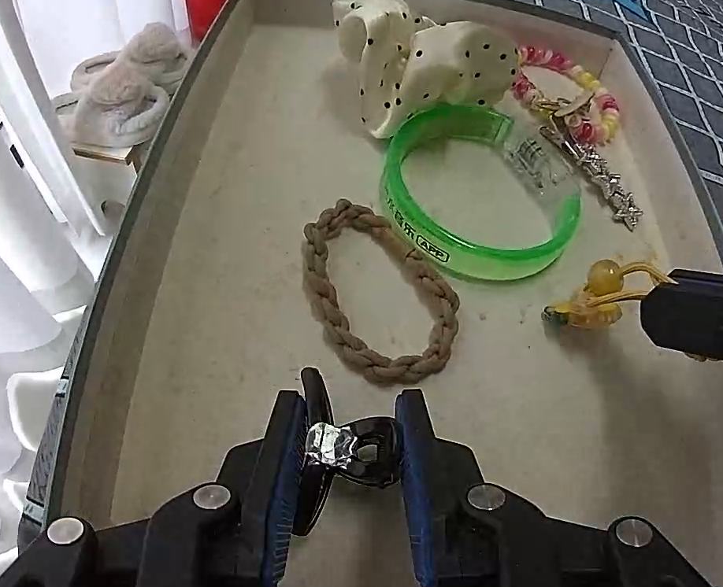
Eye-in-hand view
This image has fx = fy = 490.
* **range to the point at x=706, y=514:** 13.1 cm
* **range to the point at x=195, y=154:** 17.5 cm
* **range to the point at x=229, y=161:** 18.1 cm
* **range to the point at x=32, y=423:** 63.4 cm
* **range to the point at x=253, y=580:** 6.5 cm
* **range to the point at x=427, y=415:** 11.0 cm
